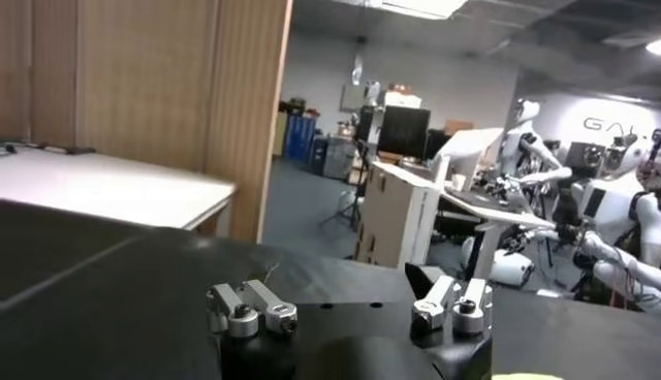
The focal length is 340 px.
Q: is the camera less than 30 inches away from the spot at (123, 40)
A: No.
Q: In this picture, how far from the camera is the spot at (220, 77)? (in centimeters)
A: 135.3 centimeters.
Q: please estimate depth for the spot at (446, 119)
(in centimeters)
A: 707.9 centimeters.
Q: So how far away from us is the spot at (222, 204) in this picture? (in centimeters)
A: 107.0 centimeters.
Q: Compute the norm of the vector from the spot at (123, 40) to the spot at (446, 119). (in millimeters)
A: 6677 millimeters.
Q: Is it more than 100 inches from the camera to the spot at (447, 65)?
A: Yes.
